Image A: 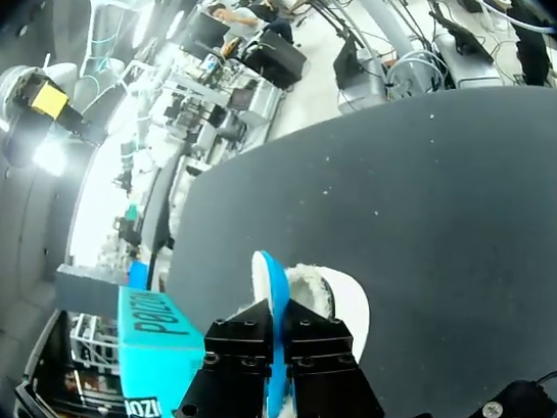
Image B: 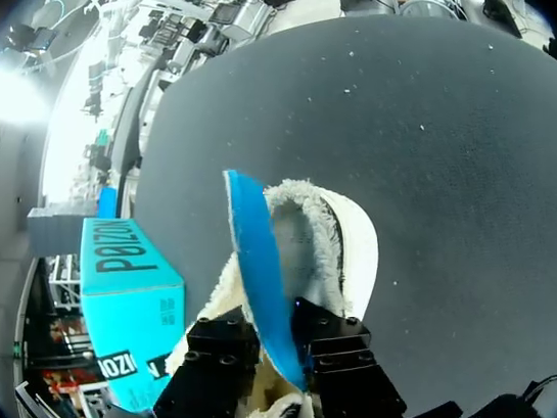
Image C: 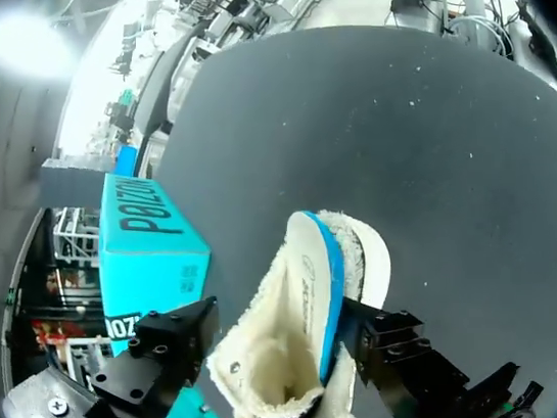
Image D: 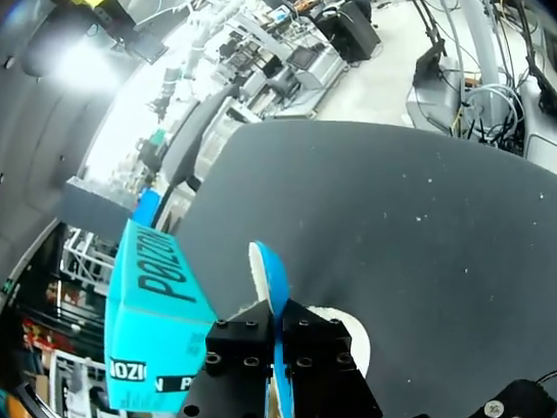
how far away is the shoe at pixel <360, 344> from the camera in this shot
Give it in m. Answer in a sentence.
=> The shoe at pixel <360, 344> has a depth from the camera of 0.15m.
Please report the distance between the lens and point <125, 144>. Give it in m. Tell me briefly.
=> The z-distance from the camera to point <125, 144> is 4.08m.
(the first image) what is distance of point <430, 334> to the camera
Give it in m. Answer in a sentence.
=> Seen from the camera, point <430, 334> lies at a depth of 0.10m.
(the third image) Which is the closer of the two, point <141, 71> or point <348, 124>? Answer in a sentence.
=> Of point <348, 124> and point <141, 71>, the one nearer the lens is point <348, 124>.
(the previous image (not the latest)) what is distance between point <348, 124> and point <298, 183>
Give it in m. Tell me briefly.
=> The distance separating point <348, 124> and point <298, 183> is roughly 0.07m.
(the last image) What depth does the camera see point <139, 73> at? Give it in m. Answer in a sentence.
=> The distance between the camera and point <139, 73> comes out to 3.55m.
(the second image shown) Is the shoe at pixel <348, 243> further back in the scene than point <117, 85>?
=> no
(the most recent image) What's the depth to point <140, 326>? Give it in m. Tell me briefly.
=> From the lens, point <140, 326> is about 0.21m away.
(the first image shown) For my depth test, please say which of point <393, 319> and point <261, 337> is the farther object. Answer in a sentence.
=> From the camera's viewpoint, the farther of point <393, 319> and point <261, 337> is point <393, 319>.
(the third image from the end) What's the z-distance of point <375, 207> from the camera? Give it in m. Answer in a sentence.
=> Seen from the camera, point <375, 207> lies at a depth of 0.13m.
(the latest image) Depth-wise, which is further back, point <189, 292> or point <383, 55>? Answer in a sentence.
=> Of point <189, 292> and point <383, 55>, the one sitting further away is point <383, 55>.
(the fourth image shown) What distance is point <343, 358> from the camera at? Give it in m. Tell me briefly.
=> The photo places point <343, 358> at a depth of 0.07m.
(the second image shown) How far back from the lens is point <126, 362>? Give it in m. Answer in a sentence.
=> As far as I can tell, point <126, 362> is 0.20m from the camera.
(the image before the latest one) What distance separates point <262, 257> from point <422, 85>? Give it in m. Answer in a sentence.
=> The direct distance between point <262, 257> and point <422, 85> works out to 0.24m.
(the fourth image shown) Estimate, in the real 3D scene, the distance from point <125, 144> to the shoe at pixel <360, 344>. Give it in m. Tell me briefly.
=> From point <125, 144> to the shoe at pixel <360, 344> it is 5.67m.
